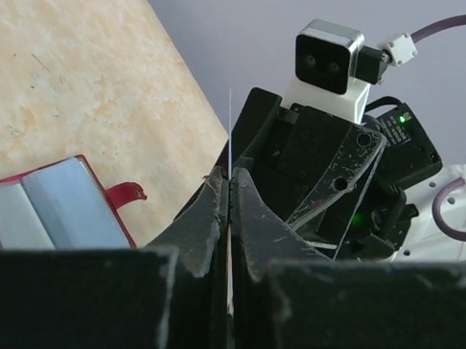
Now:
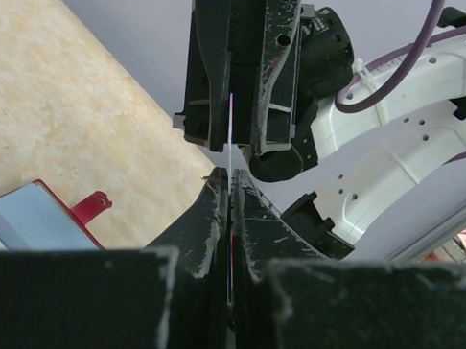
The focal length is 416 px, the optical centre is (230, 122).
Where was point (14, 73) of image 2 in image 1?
[76, 41]
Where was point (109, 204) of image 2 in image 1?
[141, 196]
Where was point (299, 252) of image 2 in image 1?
on the gripper
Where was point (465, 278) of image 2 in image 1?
on the gripper
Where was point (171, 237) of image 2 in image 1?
on the gripper
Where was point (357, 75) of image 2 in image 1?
moved
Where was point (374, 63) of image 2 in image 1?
moved
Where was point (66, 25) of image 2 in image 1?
[132, 0]
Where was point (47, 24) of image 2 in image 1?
out of view
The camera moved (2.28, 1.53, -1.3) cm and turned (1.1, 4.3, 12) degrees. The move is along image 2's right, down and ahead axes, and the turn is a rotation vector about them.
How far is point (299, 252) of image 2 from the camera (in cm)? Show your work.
Match in image 1: it moves with the camera, so can't triangulate
Depth ≈ 7.7 cm
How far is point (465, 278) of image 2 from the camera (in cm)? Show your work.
Match in image 1: it moves with the camera, so can't triangulate
Depth ≈ 3.2 cm
